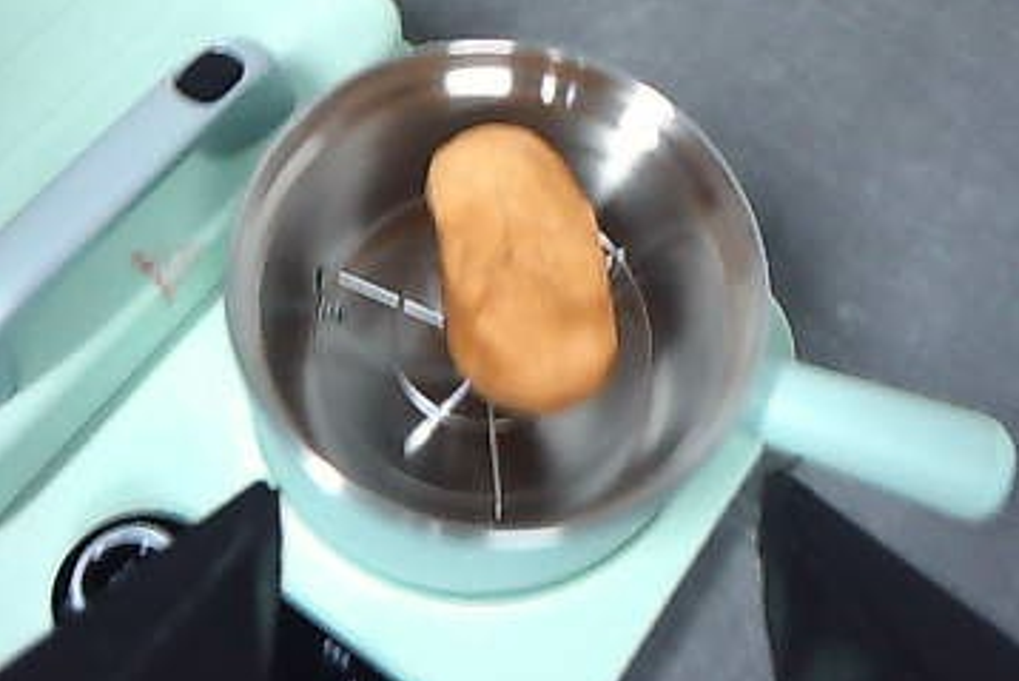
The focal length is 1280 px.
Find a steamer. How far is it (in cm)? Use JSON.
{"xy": [331, 303], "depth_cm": 40.6}
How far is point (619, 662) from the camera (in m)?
0.403
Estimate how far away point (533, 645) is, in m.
0.402
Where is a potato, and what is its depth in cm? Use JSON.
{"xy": [519, 266], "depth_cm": 36.9}
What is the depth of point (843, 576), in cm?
9.9
